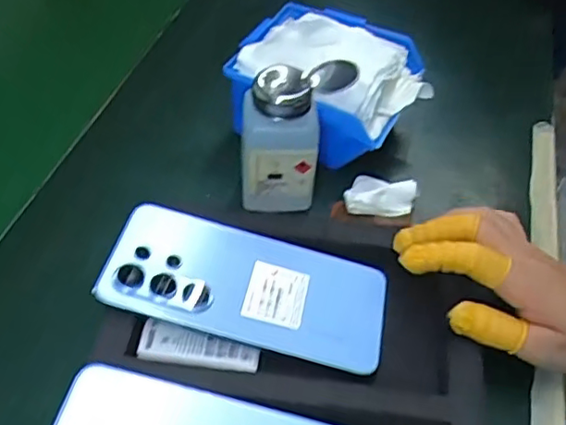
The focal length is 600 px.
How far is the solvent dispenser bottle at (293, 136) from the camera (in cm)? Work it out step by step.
Edge pixels: (323, 62), (268, 212)
Real size across the line of sight ~ 11.2 cm
Size in the image = sqrt((323 - 268)**2 + (212 - 62)**2) = 160 px
Distance = focal length * real size / size in the image = 600 * 11.2 / 160 = 42.0 cm
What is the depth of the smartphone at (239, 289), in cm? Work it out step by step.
Edge pixels: (111, 250), (382, 328)
Real size across the line of sight ~ 17.5 cm
Size in the image = sqrt((382 - 111)**2 + (328 - 250)**2) = 282 px
Distance = focal length * real size / size in the image = 600 * 17.5 / 282 = 37.2 cm
